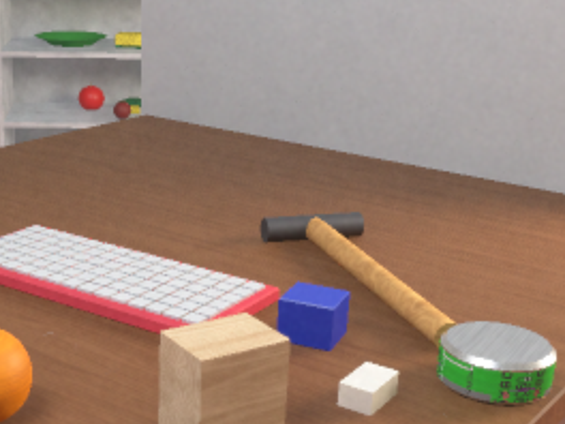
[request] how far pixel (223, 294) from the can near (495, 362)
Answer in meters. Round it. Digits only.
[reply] 0.26
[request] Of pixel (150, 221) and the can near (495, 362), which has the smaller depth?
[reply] can near (495, 362)
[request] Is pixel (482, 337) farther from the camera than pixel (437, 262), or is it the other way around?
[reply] pixel (437, 262)
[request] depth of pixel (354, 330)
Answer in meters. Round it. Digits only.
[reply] 0.87
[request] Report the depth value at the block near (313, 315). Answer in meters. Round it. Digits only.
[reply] 0.82
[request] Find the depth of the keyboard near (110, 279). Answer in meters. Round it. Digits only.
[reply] 0.91
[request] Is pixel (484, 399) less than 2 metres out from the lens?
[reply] yes
